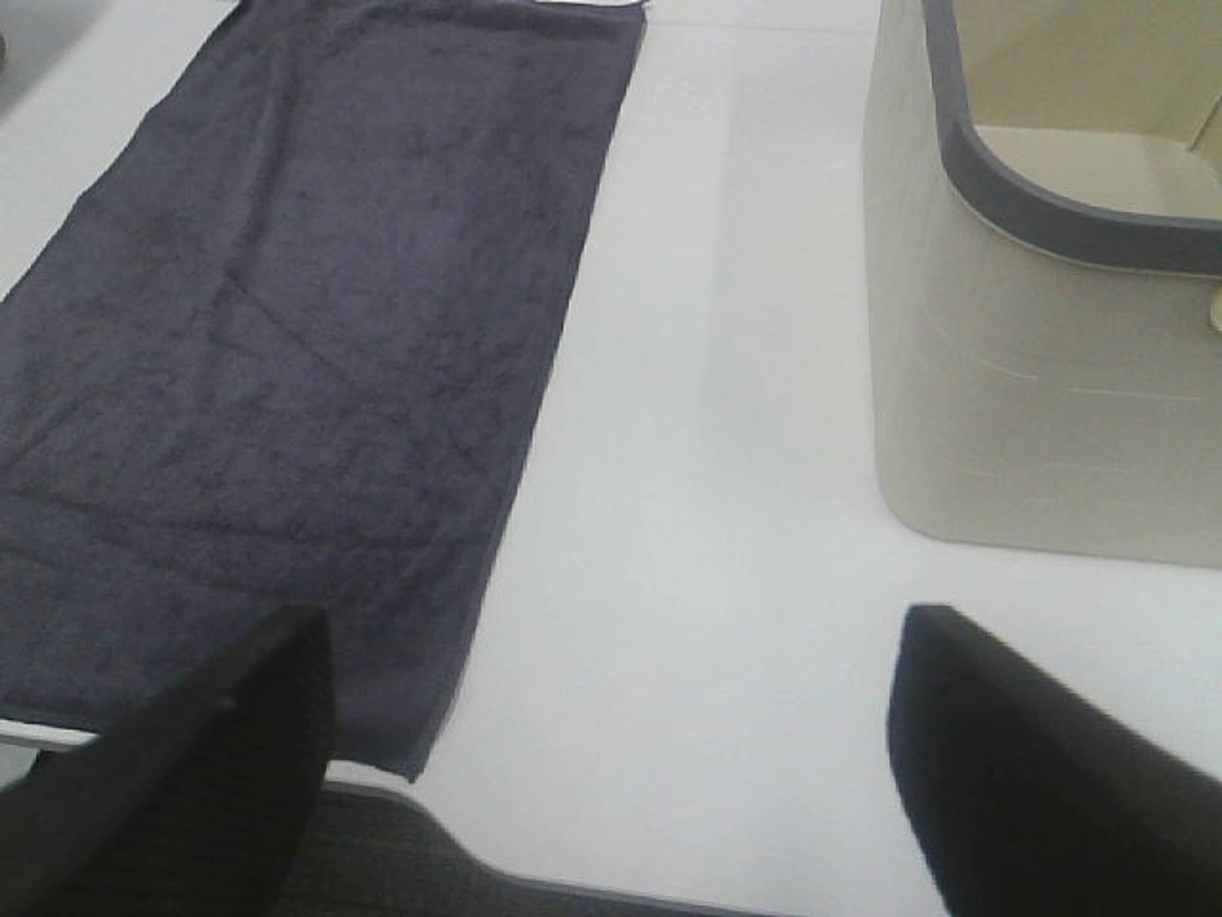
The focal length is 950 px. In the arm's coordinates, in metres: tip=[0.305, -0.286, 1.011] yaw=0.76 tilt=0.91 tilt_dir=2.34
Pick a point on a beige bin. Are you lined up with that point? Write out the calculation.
Beige bin: at (1032, 365)
Spot straight below the gripper: (605, 899)
Offset right in the image ≈ 0.150 m
Offset up in the image ≈ 0.155 m
Image right, in the arm's axes = (cos(yaw), sin(yaw)) = (cos(0.76), sin(0.76)) = (0.725, 0.689)
Image up, in the arm's axes = (-sin(yaw), cos(yaw)) = (-0.689, 0.725)
Move = offset right × image right + offset up × image up = 0.150 × (0.725, 0.689) + 0.155 × (-0.689, 0.725) = (0.002, 0.216) m
New position = tip + move = (0.305, -0.286) + (0.002, 0.216) = (0.307, -0.070) m
Distance to move = √(0.002² + 0.216²) = 0.216 m
Lined up (within 0.02 m)? 0.216 ≥ 0.02, so no
